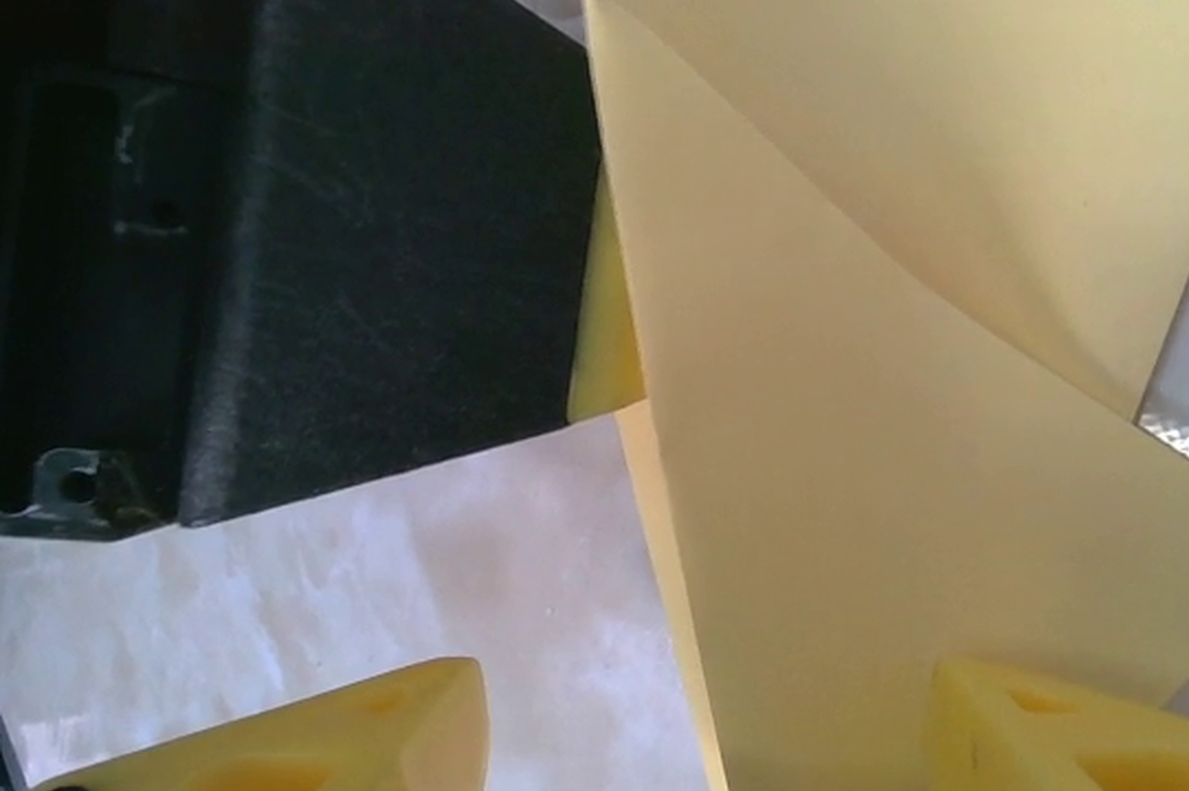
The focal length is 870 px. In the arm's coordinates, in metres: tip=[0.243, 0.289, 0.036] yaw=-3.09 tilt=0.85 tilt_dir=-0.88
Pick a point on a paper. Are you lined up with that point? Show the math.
Paper: at (926, 88)
Spot straight below the gripper: (822, 671)
Offset right in the image ≈ 0.020 m
Offset up in the image ≈ 0.076 m
Image right, in the arm's axes = (cos(yaw), sin(yaw)) = (cos(-3.09), sin(-3.09)) = (-0.999, -0.052)
Image up, in the arm's axes = (-sin(yaw), cos(yaw)) = (0.052, -0.999)
Move = offset right × image right + offset up × image up = 0.020 × (-0.999, -0.052) + 0.076 × (0.052, -0.999) = (-0.016, -0.077) m
Target = tip + move = (0.243, 0.289) + (-0.016, -0.077) = (0.227, 0.212) m
Distance to move = √((-0.016)² + (-0.077)²) = 0.079 m
Lined up (within 0.02 m)? 0.079 ≥ 0.02, so no
